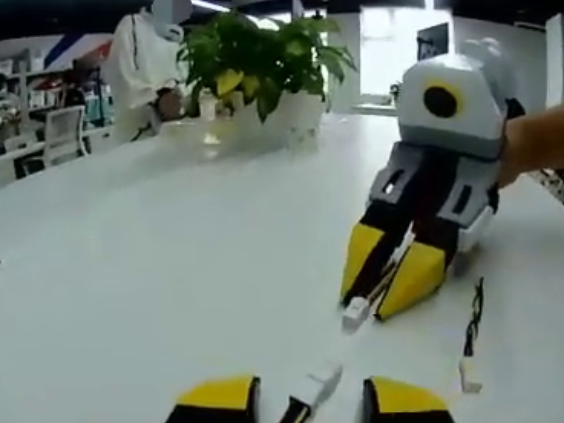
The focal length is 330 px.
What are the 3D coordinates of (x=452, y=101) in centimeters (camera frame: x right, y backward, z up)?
(10.5, -17.6, 7.1)

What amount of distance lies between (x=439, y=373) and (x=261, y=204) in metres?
0.265

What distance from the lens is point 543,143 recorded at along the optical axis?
206 millimetres

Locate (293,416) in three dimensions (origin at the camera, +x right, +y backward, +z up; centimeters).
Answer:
(0.3, -10.9, -8.0)

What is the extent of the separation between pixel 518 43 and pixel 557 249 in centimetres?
554.0

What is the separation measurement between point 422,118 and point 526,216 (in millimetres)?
219

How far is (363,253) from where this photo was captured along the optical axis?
184 millimetres

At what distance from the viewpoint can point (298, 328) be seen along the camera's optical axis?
0.165m

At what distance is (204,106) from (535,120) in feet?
2.070

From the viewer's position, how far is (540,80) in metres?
3.582

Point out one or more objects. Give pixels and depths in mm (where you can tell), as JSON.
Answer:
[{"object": "potted plant", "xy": [259, 63], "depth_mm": 582}, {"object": "spare black cable", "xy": [471, 342]}, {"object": "round white table", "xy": [60, 308], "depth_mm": 180}]

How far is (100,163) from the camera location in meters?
0.728

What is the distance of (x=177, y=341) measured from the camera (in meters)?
0.158

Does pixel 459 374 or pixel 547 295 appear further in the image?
pixel 547 295

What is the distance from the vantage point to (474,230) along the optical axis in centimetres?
16.8

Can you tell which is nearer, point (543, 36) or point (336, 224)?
point (336, 224)

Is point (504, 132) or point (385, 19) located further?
point (385, 19)

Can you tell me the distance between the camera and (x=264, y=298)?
0.194 metres
